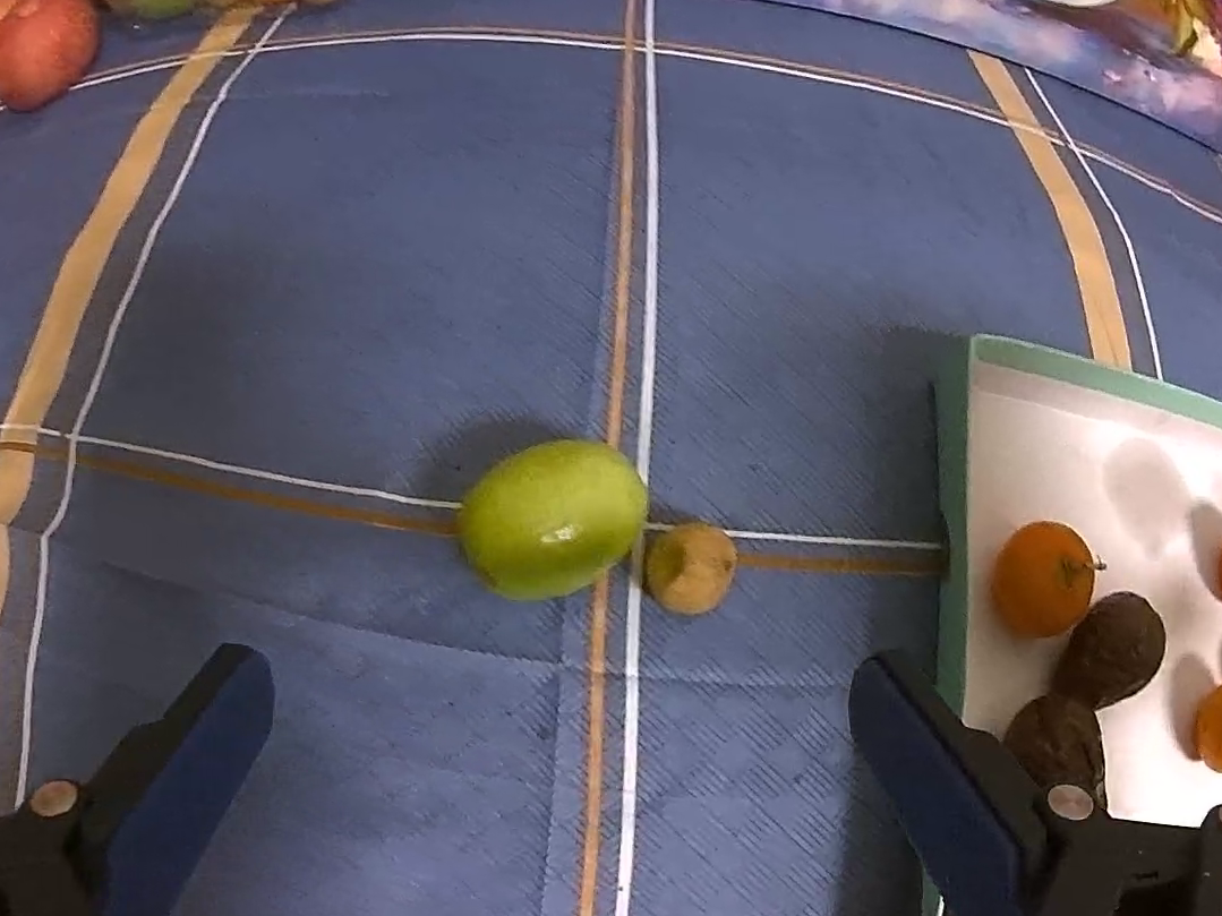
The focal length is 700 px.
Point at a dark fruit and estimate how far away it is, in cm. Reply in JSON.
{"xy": [1112, 658], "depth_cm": 15.5}
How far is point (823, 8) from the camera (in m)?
0.309
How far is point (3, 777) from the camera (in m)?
0.164
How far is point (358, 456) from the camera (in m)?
0.211
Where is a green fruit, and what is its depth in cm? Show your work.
Location: (558, 510)
Endpoints: (480, 574), (624, 459)
Size in pixels = √((624 − 480)² + (574 − 459)²) = 184 px
True size ≈ 4.8 cm
Depth = focal length × true size / size in pixels = 700 × 4.8 / 184 = 18.3 cm
